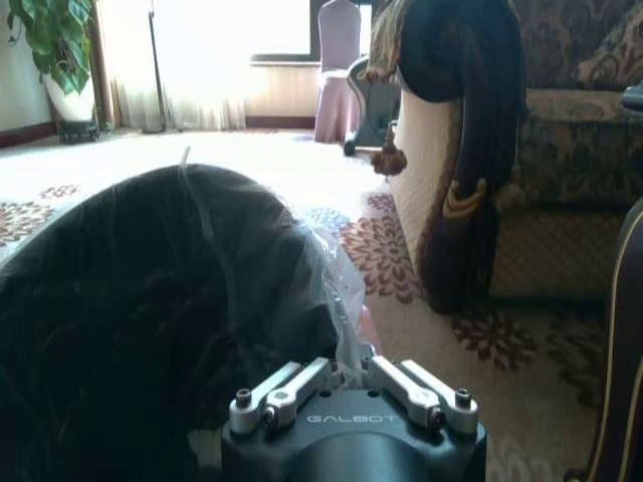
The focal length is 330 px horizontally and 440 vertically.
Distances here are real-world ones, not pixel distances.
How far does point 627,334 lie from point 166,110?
3.658 metres

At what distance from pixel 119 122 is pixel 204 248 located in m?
3.869

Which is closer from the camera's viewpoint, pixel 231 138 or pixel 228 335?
pixel 228 335

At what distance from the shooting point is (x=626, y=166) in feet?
2.474

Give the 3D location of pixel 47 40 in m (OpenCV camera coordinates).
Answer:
(-2.097, -1.170, 2.454)

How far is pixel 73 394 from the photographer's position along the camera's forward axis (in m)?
0.202

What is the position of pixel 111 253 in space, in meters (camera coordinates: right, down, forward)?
(-0.139, 0.003, 0.211)

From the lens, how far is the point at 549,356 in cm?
83.5

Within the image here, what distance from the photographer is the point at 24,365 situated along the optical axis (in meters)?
0.185

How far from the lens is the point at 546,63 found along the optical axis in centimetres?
122.4

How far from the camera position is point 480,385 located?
76.3cm

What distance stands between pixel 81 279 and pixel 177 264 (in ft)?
0.182

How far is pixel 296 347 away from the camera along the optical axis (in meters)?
0.207

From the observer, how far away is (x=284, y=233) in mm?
212

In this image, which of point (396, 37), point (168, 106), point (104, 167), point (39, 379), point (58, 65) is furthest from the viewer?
point (168, 106)

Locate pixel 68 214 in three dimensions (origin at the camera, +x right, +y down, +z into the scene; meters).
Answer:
(-0.161, -0.016, 0.203)

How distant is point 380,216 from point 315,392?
56.30 inches

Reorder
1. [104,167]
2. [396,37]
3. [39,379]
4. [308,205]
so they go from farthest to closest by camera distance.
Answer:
[104,167] > [308,205] > [396,37] > [39,379]

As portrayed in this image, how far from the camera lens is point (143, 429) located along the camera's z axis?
223mm

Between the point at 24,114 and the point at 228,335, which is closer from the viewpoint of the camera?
the point at 228,335

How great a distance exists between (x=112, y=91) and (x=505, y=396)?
3.753 metres

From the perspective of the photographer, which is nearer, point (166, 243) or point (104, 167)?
point (166, 243)

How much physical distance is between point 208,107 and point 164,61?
1.691 ft
